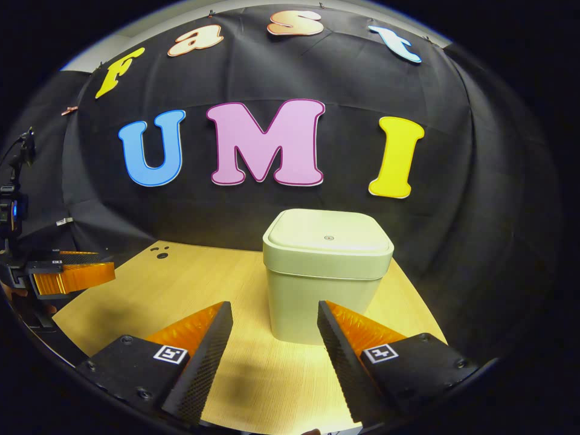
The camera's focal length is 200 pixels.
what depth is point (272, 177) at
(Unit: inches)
It's about 22.7 inches away.
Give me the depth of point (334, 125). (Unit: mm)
484 millimeters, roughly.
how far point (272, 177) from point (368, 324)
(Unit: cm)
Best guess: 53.4 centimeters.
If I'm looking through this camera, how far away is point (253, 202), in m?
Approximately 0.629 meters.
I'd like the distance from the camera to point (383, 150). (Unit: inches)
The depth is 19.8 inches.
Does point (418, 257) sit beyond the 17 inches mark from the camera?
Yes
